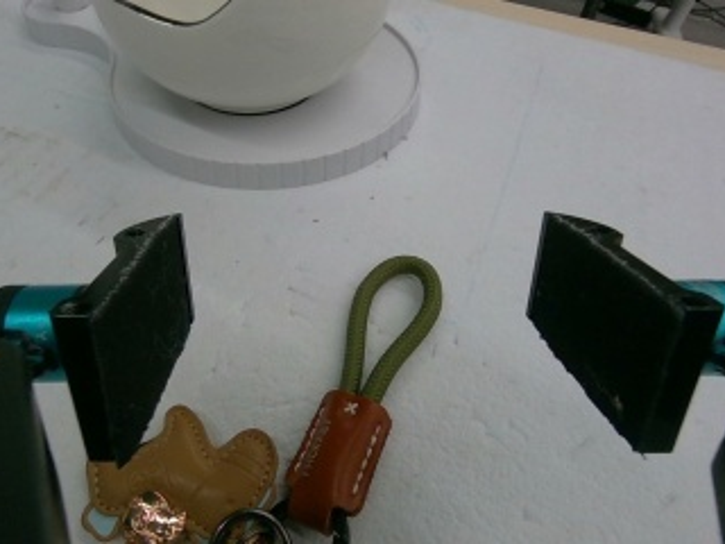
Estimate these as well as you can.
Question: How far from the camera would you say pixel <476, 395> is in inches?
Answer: 6.7 inches

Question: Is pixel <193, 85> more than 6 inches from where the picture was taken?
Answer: yep

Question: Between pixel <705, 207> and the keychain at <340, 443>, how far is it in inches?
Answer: 8.2 inches

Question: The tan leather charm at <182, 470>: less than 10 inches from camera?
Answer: yep

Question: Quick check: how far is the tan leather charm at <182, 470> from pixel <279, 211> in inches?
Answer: 4.5 inches

